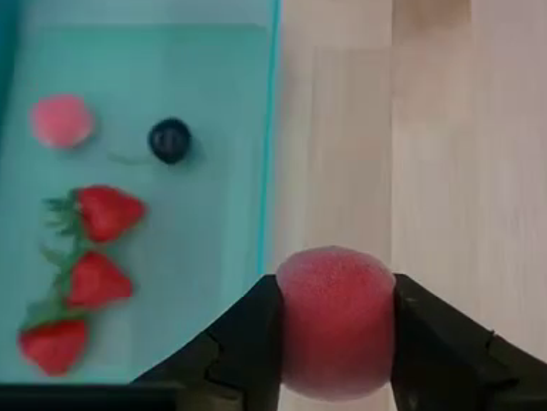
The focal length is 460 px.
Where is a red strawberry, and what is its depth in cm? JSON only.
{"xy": [53, 341], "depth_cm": 23.5}
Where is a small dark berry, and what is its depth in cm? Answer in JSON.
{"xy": [170, 134], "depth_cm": 25.3}
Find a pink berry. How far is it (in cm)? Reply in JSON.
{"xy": [59, 116], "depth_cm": 25.9}
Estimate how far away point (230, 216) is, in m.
0.263
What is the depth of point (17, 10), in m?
0.286
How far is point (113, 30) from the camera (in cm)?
29.3
